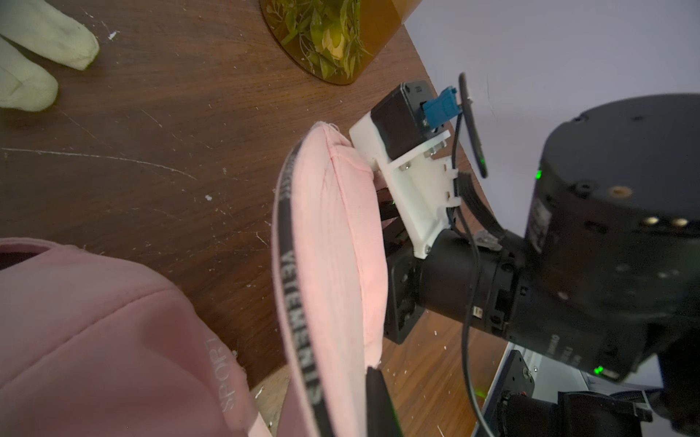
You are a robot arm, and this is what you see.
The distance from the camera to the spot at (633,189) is 7.1 centimeters.
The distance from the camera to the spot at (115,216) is 16.6 centimeters.
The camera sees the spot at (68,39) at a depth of 16.4 centimeters.
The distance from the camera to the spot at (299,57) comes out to 27.8 centimeters.
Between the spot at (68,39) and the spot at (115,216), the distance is 11.3 centimeters.
